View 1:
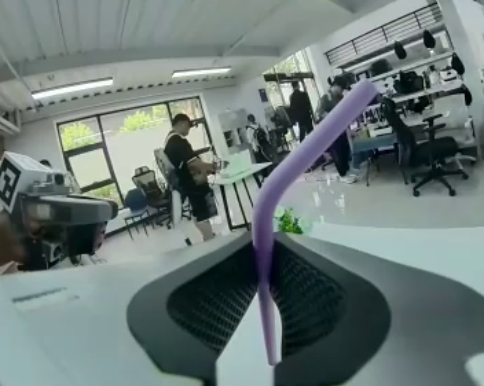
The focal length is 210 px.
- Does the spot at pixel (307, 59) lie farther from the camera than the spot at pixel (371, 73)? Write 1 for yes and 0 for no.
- 1
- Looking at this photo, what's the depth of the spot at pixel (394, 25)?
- 4.91 meters
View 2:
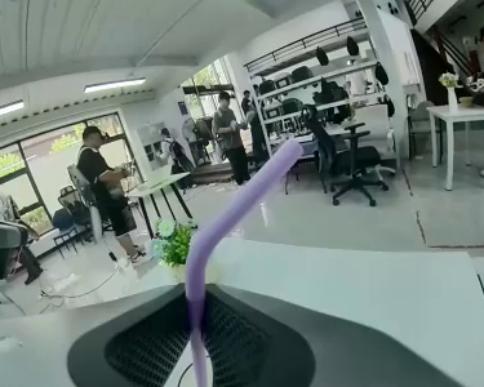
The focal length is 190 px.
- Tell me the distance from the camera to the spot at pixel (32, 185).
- 2.89 meters
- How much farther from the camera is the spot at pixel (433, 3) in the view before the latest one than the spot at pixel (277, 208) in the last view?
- 1.08 meters
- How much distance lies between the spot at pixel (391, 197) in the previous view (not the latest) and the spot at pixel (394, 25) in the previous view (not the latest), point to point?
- 7.92 meters
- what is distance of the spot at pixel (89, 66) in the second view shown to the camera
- 2.09 meters
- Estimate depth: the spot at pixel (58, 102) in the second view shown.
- 2.77 meters
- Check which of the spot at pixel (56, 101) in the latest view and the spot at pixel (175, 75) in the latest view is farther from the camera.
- The spot at pixel (175, 75) in the latest view
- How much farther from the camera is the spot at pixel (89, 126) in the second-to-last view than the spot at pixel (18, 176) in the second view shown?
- 1.59 meters
